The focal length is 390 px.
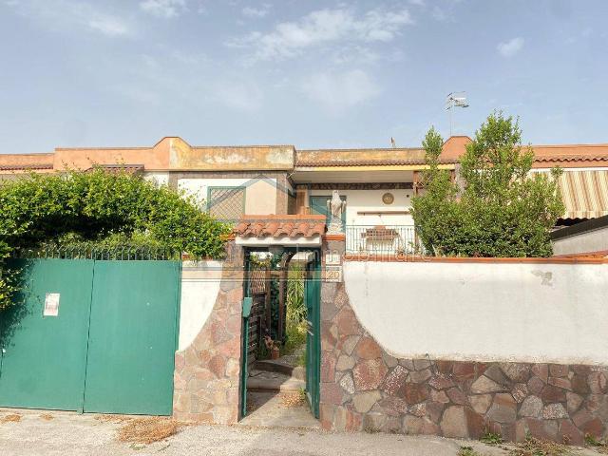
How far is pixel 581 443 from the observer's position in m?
5.98

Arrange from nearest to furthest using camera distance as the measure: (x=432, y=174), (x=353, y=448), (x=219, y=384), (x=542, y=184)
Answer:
(x=353, y=448)
(x=219, y=384)
(x=542, y=184)
(x=432, y=174)

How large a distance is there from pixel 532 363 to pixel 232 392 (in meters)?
4.88

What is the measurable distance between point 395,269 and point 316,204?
11362 mm

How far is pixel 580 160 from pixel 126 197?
49.0 ft

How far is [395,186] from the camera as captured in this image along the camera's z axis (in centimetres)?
1744

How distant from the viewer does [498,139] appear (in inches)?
390

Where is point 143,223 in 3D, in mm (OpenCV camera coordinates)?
(-3221, -86, 7910)

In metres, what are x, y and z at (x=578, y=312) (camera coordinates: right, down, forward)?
(4.34, 1.33, 6.22)

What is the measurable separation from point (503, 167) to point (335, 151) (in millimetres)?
8324

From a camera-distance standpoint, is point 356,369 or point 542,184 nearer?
point 356,369

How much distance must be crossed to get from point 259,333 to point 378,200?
8.76 m

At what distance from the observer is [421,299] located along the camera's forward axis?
21.4ft

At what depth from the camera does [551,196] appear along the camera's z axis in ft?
29.3

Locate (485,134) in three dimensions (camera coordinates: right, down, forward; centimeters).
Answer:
(462, -238, 998)

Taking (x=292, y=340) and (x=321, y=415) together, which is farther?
(x=292, y=340)

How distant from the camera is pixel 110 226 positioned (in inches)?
333

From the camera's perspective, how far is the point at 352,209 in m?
17.6

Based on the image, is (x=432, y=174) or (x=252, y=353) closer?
(x=252, y=353)

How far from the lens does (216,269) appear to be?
6996 millimetres

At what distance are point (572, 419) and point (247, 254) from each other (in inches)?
230

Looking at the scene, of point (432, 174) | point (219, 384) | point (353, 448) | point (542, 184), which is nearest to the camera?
point (353, 448)

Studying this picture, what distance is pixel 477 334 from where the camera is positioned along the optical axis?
6.36m
